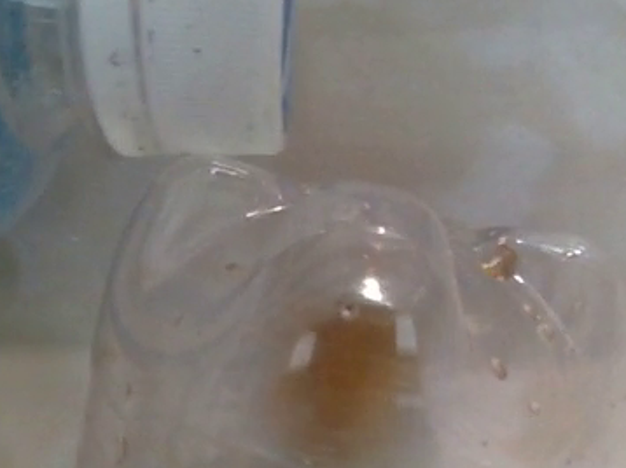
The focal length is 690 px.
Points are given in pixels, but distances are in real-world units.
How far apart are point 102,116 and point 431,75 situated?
0.06 metres

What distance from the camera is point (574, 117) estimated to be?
11.7 cm

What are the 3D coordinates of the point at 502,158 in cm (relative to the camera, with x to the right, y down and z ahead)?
(3.2, -1.3, 11.8)

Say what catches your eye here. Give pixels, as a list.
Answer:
- clear bottle (341,378)

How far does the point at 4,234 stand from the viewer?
12.1 cm

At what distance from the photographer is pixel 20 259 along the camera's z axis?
4.75 inches

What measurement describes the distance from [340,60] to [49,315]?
0.220ft

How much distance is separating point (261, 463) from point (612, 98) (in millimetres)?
85

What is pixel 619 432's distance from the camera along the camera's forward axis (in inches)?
4.64

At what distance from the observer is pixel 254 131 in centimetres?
8.1

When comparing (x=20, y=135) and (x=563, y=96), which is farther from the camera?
(x=563, y=96)

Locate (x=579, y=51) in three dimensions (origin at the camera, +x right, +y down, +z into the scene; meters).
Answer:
(0.044, -0.030, 0.117)

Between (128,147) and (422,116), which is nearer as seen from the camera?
(128,147)

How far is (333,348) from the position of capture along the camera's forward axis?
81 millimetres

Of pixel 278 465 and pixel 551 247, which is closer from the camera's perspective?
pixel 278 465

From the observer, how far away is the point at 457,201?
0.387 ft

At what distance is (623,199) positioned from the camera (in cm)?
11.7
